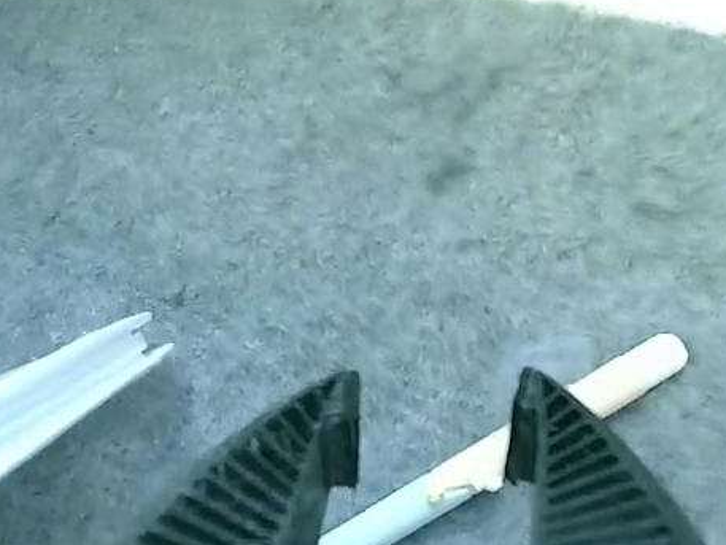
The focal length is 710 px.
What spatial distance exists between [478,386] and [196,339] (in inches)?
4.39

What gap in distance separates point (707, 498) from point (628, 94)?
12.8 cm

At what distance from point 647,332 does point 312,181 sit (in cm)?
13.5

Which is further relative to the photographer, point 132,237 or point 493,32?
point 132,237

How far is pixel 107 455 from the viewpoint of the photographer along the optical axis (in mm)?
271

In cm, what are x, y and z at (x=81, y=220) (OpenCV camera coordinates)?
(-12.1, -2.3, 31.9)

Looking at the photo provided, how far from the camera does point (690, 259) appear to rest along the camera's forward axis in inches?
8.12

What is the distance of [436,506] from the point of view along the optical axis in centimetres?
20.5

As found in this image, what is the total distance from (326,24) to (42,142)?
5.91 inches

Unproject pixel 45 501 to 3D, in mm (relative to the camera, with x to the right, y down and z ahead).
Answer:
(-117, 85, 276)

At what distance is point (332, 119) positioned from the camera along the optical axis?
0.28 m

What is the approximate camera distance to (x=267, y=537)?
9.0 centimetres

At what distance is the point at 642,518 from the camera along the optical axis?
0.09 meters

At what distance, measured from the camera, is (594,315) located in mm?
212

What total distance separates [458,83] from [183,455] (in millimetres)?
166

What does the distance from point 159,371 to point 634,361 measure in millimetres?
171

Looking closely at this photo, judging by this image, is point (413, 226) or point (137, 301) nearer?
point (413, 226)

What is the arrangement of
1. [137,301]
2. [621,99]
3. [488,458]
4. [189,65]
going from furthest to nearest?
[189,65]
[137,301]
[621,99]
[488,458]

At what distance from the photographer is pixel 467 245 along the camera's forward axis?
23.8 centimetres

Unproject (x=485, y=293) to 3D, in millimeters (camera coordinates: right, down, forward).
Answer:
(39, 7, 229)

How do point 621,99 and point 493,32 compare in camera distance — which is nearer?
point 621,99

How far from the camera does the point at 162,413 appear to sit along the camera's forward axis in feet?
0.88

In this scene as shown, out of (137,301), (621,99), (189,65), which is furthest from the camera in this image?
(189,65)
